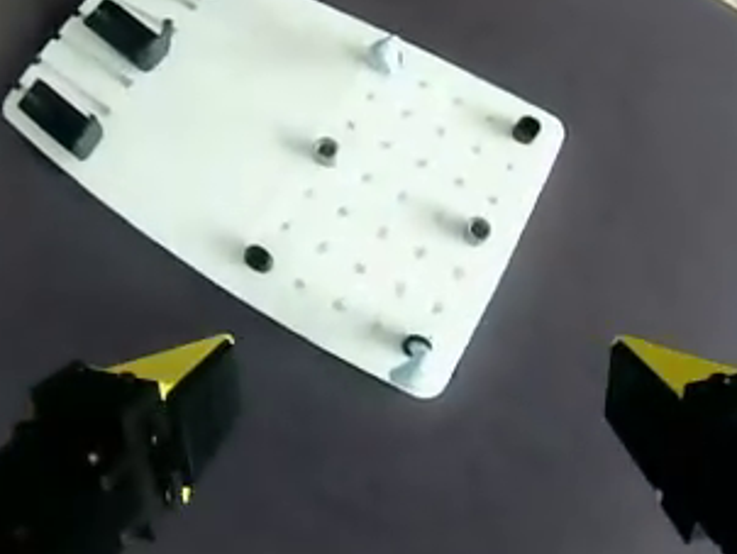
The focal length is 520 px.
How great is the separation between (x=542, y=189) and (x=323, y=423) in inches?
6.29

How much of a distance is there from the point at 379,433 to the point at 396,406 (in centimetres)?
1.5

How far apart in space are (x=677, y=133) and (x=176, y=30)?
0.30 metres

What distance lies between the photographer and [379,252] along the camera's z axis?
0.24 metres

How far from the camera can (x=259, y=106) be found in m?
0.25

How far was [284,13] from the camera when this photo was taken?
262 millimetres

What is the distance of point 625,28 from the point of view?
0.894ft

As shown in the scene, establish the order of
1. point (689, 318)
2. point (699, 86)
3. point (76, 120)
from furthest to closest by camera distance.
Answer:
1. point (699, 86)
2. point (689, 318)
3. point (76, 120)

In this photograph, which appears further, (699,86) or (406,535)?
(699,86)

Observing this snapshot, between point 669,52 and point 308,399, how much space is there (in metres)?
0.30

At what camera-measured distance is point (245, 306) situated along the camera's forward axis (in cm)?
24.2

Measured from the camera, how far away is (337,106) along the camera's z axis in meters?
0.25

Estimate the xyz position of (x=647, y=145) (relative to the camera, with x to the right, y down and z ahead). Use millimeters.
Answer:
(160, -71, 259)

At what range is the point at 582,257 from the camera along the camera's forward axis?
0.812ft

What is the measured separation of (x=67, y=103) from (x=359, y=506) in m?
0.24

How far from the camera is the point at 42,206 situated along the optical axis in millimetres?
248

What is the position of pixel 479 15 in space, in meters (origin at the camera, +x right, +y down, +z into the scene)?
(0.064, -0.153, 0.271)

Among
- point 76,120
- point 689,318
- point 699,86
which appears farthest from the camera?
point 699,86

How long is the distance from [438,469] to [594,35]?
265mm

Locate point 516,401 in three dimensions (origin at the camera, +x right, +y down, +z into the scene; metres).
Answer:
(0.068, 0.062, 0.236)

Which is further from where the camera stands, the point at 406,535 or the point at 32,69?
the point at 32,69

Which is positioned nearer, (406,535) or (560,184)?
(406,535)

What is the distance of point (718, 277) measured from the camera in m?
0.25
